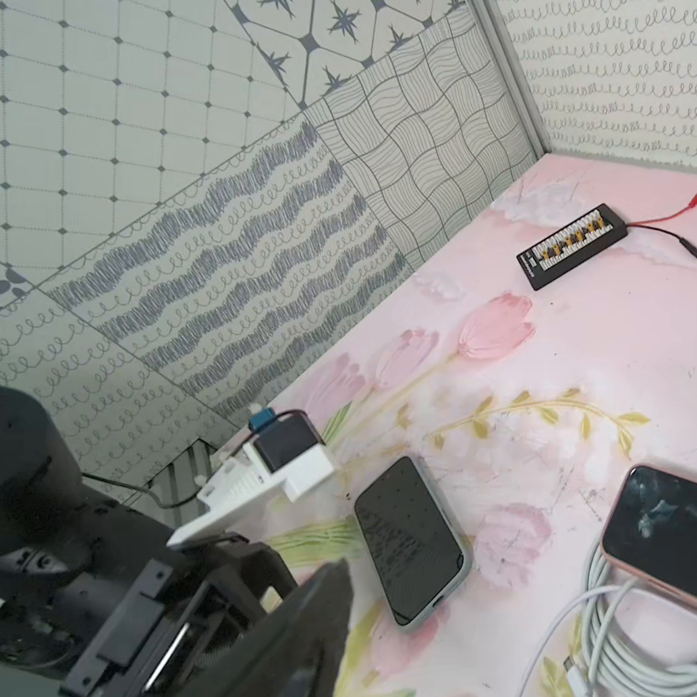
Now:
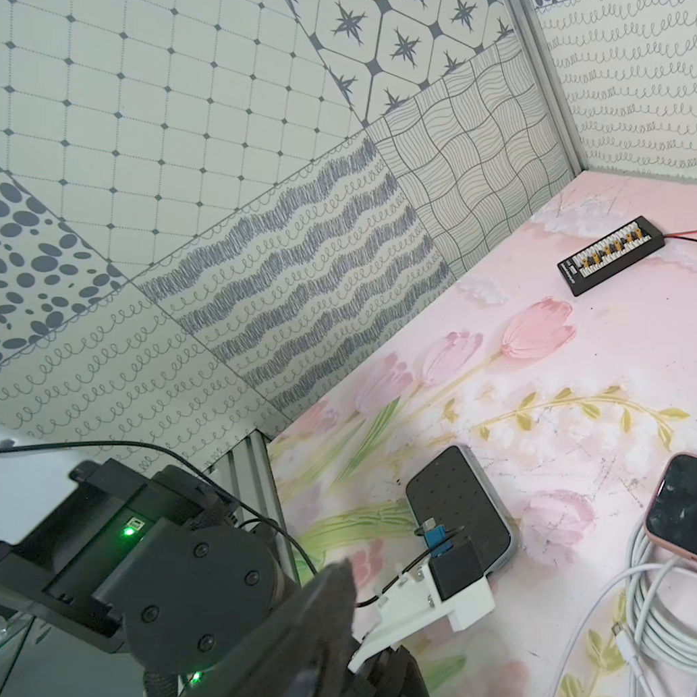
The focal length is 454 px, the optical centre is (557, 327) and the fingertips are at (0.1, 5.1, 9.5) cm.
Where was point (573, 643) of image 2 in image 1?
[529, 672]
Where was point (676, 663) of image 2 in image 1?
[632, 695]
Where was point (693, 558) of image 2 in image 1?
[650, 579]
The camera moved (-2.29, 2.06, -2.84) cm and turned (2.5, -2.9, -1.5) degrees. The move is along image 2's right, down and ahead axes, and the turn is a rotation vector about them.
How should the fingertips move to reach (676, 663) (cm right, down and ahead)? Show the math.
Same point in image 1: (632, 695)
Lens distortion: small
Without the rotation = (632, 695) rotated by (-2.5, 2.9, 1.5) degrees = (649, 735)
Parallax in y = 735 − 663 = 72 px
Pixels from centre = 735 − 327 = 408 px
Depth = (focal length × move down − pixels from centre × move ahead) / parallax = (454 × 2.06 − 408 × (-2.84)) / 72 = (935.24 − (-1158.72)) / 72 = 2093.96 / 72 = 29.1 cm
Right of the camera ≈ 7.6 cm
Down from the camera ≈ 20.1 cm
Offset = (right, down, depth) − fingertips = (7.6, 20.1, 29.1) − (0.1, 5.1, 9.5) = (7.5, 15.0, 19.6) cm
Between the fingers? no
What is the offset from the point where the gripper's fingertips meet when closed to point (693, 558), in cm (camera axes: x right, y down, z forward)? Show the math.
Same point in image 1: (650, 579)
Lens distortion: small
Without the rotation = (650, 579) rotated by (-2.5, 2.9, 1.5) degrees = (670, 611)
Parallax in y = 611 − 558 = 53 px
Pixels from centre = 611 − 327 = 284 px
Depth = (focal length × move down − pixels from centre × move ahead) / parallax = (454 × 2.06 − 284 × (-2.84)) / 53 = (935.24 − (-806.56)) / 53 = 1741.8 / 53 = 32.9 cm
Right of the camera ≈ 9.8 cm
Down from the camera ≈ 15.6 cm
Offset = (right, down, depth) − fingertips = (9.8, 15.6, 32.9) − (0.1, 5.1, 9.5) = (9.7, 10.5, 23.4) cm
Between the fingers? no
